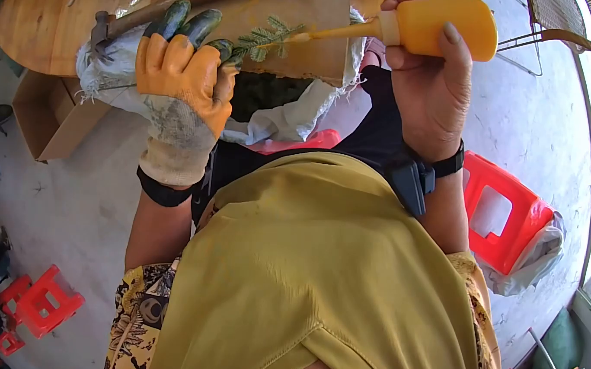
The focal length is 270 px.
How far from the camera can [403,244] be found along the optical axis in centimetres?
23.9

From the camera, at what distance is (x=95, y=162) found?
3.754 ft

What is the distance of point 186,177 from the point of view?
25.2 centimetres

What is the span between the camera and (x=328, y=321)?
0.583 feet

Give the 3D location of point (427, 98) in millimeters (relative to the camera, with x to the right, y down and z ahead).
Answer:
(121, -75, 209)

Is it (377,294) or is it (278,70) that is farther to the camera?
(278,70)

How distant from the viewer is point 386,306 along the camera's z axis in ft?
0.629

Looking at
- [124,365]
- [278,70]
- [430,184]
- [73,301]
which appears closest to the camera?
[124,365]

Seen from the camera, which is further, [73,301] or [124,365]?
[73,301]

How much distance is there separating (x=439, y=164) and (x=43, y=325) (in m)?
2.201

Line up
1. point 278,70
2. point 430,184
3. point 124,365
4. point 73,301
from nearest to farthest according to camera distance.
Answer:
1. point 124,365
2. point 430,184
3. point 278,70
4. point 73,301

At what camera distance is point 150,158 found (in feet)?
0.799

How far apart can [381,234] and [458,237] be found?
0.397 feet

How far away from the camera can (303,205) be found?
0.294 metres

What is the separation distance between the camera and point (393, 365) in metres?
0.151

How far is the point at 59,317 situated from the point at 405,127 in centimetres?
236.2

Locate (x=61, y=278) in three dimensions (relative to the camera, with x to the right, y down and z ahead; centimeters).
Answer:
(-171.3, 73.3, 133.2)

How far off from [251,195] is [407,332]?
23.4 centimetres

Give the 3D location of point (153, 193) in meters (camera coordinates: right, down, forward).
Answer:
(-0.153, 0.009, 0.260)

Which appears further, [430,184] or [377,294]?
[430,184]

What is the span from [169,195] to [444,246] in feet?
1.051

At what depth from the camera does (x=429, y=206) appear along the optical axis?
257mm

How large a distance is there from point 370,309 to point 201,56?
25.1 cm
